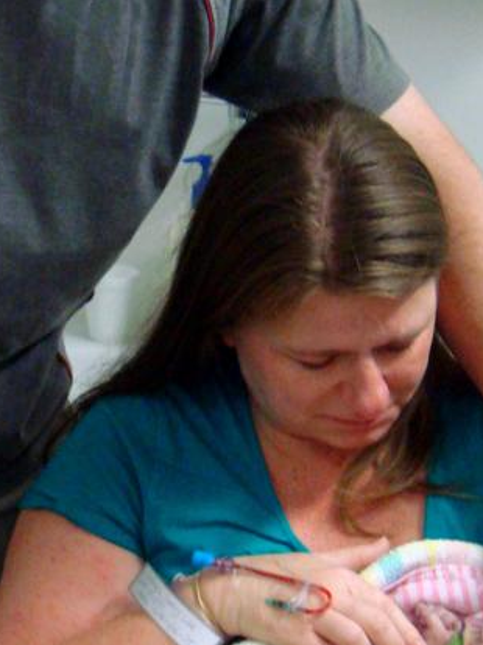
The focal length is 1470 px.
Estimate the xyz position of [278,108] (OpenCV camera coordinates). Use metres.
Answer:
(0.04, -0.23, 1.56)

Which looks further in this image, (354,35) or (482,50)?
(482,50)

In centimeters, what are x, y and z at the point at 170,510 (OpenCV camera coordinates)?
(-8, 20, 156)

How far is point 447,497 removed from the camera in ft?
5.23

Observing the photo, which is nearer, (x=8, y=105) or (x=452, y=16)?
(x=8, y=105)

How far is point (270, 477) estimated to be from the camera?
160cm

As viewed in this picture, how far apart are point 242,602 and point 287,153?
0.45 m

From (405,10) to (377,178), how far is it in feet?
3.67

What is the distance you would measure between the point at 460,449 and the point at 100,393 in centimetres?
41

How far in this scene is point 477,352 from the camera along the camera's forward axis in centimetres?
161

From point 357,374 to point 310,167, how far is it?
21cm

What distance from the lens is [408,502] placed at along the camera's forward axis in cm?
160

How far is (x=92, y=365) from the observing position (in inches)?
96.8

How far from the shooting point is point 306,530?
158 cm

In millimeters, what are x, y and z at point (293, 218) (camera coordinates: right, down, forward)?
(52, -103, 1453)

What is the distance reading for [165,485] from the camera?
1.58 meters

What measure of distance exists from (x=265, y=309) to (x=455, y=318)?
26cm

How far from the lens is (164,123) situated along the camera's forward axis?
4.97ft

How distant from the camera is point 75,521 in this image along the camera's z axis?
1.54 meters

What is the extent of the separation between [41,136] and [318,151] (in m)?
0.28
